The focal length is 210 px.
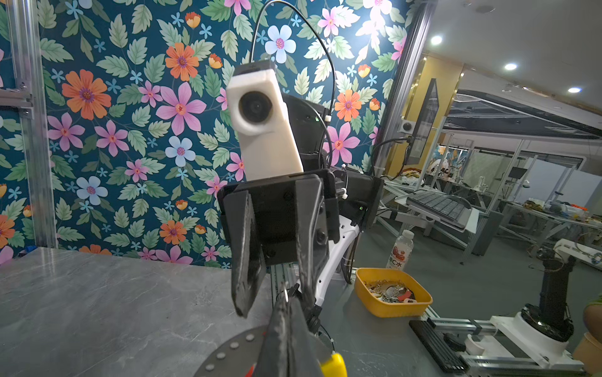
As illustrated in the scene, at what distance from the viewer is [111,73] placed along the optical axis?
584mm

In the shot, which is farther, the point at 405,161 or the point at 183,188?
the point at 183,188

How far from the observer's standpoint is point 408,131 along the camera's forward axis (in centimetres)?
68.5

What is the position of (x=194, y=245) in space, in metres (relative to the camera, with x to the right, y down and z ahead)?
(-0.339, 0.185, 0.761)

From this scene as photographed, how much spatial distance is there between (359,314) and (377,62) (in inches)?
29.06

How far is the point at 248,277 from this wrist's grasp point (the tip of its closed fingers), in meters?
0.056

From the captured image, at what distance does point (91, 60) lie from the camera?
1.875ft

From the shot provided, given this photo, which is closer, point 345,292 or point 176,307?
point 176,307

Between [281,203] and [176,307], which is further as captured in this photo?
[176,307]

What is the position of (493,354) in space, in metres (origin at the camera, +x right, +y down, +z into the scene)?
(0.627, 0.465, 0.640)

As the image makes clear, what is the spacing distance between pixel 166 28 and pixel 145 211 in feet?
1.695

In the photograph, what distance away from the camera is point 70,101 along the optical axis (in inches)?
23.33

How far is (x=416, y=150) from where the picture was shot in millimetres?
614

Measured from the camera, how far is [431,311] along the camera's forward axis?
739 millimetres

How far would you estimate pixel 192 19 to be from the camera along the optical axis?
569mm

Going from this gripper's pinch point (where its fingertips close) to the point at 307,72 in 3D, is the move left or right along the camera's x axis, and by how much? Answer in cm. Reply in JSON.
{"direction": "right", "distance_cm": 5.7}

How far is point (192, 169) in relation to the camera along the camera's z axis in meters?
0.687

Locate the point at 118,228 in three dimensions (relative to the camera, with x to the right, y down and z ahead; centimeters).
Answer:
(-57.3, 11.7, 70.8)

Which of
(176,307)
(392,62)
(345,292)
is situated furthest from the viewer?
(345,292)

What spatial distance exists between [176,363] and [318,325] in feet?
1.710

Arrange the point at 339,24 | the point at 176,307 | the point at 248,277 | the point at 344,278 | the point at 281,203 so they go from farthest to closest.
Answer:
the point at 344,278, the point at 339,24, the point at 176,307, the point at 281,203, the point at 248,277

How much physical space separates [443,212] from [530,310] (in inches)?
19.14

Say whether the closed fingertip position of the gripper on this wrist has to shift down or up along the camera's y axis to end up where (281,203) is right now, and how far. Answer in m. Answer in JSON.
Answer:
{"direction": "up", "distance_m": 0.041}

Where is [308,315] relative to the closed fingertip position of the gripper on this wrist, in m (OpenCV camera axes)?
(0.043, 0.202, 0.363)

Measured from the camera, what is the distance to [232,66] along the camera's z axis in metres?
0.611

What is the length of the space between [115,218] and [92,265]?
147 mm

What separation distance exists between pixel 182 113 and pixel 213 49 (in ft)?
0.631
